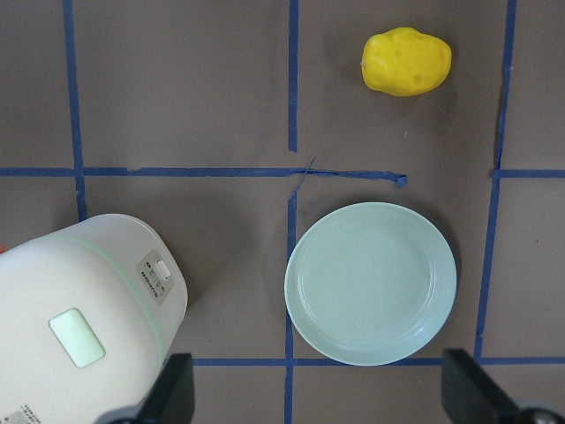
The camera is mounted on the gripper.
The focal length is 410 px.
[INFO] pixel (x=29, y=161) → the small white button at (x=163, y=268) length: 213 mm
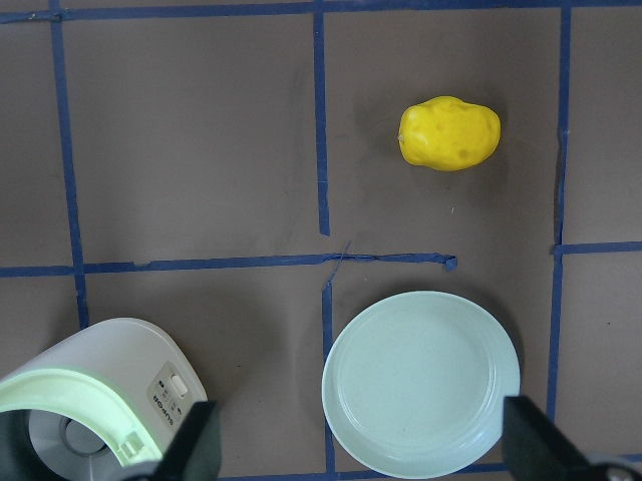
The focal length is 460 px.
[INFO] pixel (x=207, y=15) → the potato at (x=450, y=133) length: 249 mm
